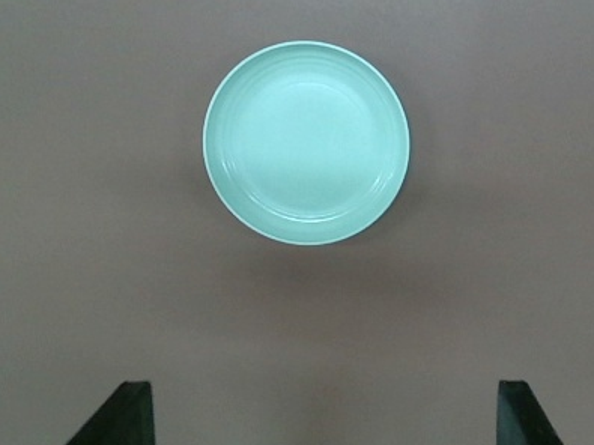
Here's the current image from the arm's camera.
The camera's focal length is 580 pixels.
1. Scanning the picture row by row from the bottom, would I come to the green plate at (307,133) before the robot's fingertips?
No.
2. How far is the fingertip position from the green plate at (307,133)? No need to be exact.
17 inches.
